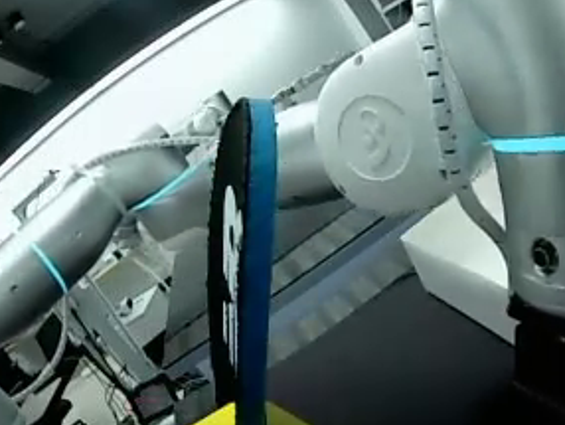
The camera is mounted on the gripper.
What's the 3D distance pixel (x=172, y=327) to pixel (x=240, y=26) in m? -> I'd say 4.08 metres.
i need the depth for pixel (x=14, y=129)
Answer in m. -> Roughly 4.19 metres from the viewpoint.
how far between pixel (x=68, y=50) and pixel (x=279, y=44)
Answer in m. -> Roughly 2.51 metres in a straight line.
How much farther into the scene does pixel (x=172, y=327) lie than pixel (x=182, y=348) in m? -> It's 0.23 metres deeper.
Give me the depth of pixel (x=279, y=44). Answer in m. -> The camera is 4.71 metres from pixel (x=279, y=44).
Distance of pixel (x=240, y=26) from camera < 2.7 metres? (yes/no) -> No.
